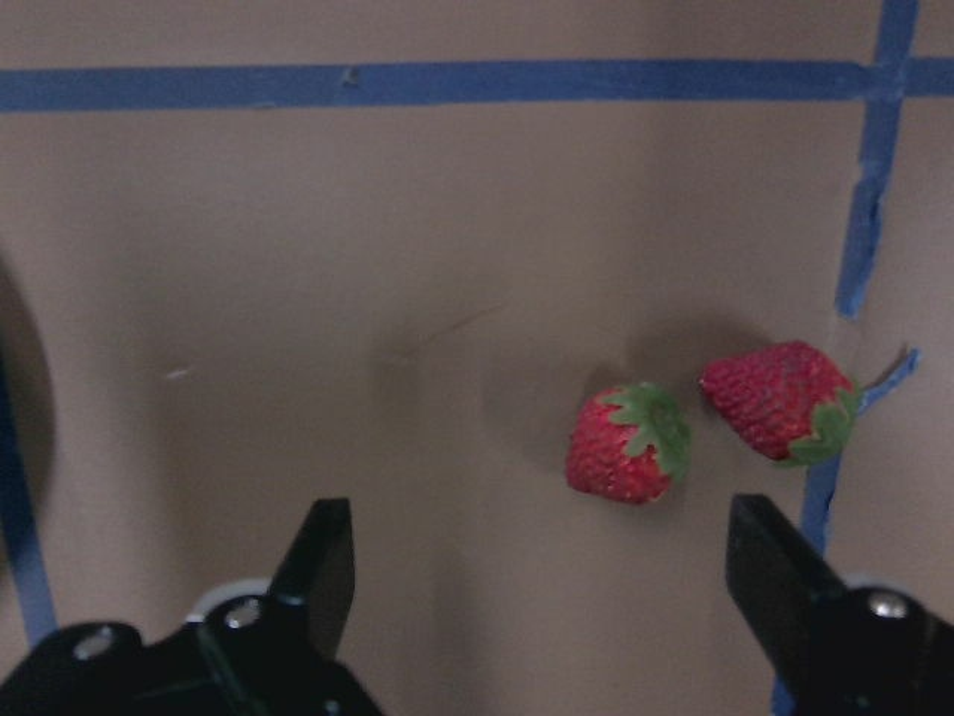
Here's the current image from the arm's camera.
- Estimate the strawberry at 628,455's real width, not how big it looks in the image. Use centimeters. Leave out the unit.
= 3.0
